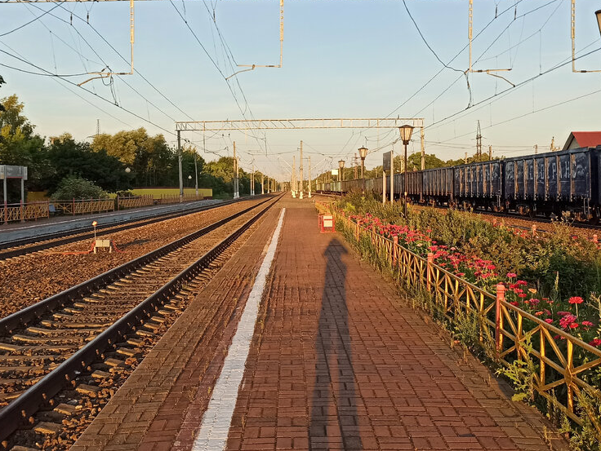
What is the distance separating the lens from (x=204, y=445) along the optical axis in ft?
14.7

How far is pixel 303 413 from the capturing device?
5.10 metres

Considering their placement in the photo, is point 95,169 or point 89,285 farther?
point 95,169

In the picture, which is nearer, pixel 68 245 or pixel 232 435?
pixel 232 435

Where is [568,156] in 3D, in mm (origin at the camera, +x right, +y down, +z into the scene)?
(10048, -2567, 23508)

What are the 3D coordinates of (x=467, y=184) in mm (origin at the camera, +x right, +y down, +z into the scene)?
(9452, -2315, 35795)

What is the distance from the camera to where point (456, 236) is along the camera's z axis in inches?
491

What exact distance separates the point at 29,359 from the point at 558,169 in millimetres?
21833

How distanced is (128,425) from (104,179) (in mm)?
67330

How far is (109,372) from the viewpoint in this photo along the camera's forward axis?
22.1ft

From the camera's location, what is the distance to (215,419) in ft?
16.4

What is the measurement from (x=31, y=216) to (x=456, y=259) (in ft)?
110

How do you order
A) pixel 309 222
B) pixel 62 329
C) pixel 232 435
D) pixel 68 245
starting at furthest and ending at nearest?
1. pixel 309 222
2. pixel 68 245
3. pixel 62 329
4. pixel 232 435

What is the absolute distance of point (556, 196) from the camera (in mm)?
24491

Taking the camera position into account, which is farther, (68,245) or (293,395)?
(68,245)

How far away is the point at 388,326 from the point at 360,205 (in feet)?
59.4

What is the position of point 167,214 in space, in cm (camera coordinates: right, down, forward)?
(-901, -76, 4401)

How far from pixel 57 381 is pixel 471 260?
5.68 metres

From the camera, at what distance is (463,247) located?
10.7 meters

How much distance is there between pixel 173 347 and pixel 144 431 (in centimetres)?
263

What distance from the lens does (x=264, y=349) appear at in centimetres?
718

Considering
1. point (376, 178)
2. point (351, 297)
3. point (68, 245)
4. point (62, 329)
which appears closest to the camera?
point (62, 329)

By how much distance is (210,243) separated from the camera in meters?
21.8
